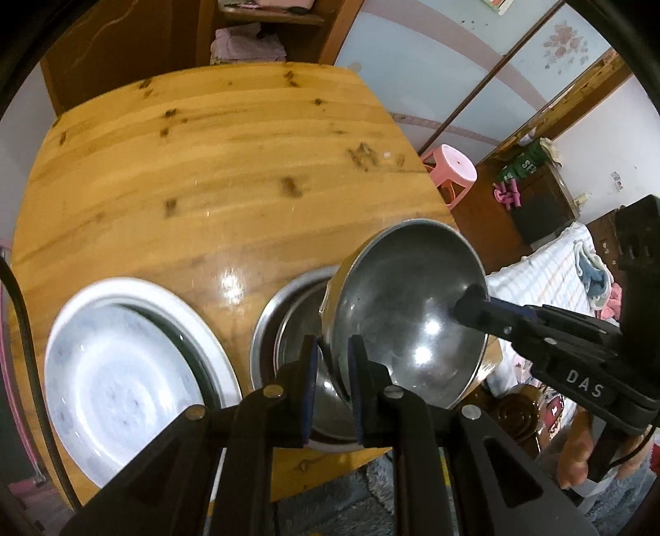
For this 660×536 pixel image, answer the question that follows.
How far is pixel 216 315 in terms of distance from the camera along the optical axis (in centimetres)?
21.6

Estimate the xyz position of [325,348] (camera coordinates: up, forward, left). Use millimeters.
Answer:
(-29, 106, 1)

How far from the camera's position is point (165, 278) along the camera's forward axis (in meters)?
0.209

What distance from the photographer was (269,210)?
10.35 inches

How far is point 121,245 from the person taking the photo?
200mm

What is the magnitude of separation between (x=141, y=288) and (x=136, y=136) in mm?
236

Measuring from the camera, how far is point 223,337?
0.213 m

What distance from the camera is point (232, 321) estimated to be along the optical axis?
220 mm

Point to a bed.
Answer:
(553, 268)

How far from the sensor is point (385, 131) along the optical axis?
37.3cm

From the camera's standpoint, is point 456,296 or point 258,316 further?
point 258,316

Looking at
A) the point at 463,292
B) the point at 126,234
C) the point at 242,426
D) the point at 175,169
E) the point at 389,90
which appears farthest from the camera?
the point at 389,90

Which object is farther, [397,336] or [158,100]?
[158,100]

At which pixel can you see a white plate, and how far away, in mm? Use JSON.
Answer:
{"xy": [120, 371], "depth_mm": 158}

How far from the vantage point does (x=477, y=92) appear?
828 mm

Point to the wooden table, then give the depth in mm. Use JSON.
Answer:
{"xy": [231, 173], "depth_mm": 262}

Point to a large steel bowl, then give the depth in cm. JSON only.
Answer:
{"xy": [408, 305], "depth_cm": 15.1}

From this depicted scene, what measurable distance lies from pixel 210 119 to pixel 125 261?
0.224 meters

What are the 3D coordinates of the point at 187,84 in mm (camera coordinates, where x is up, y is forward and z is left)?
(334, 285, 240)

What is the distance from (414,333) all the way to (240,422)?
121 millimetres

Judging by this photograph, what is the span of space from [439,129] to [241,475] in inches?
59.18
